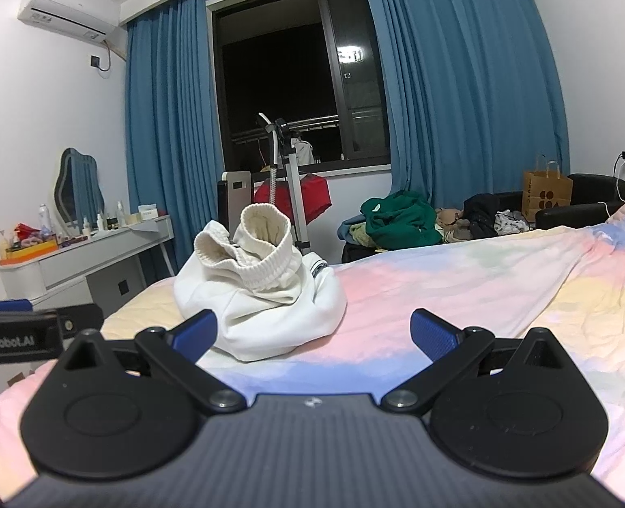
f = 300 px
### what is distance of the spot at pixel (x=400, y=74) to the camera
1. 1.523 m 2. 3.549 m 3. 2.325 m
1

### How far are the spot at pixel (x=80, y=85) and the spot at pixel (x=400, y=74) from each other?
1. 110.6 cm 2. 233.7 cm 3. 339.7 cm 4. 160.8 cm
2

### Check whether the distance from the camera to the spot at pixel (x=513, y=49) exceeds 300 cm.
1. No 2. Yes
1

